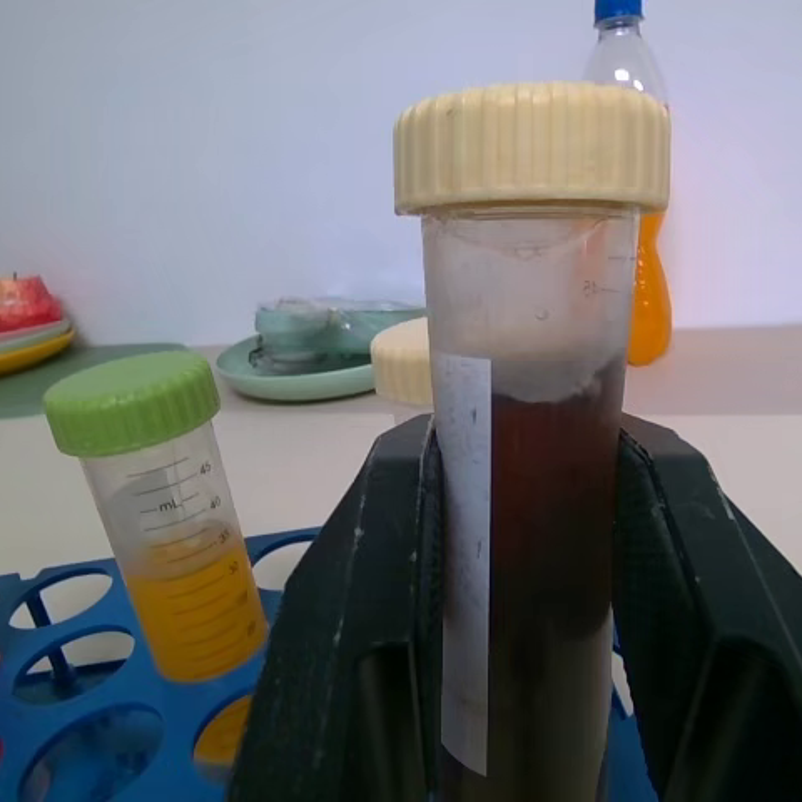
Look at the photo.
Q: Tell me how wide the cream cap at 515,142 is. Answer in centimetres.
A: Approximately 1.2 cm.
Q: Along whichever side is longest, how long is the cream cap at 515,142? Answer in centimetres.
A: It comes to about 3.1 cm.
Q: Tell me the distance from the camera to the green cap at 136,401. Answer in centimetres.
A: Depth: 13.0 cm.
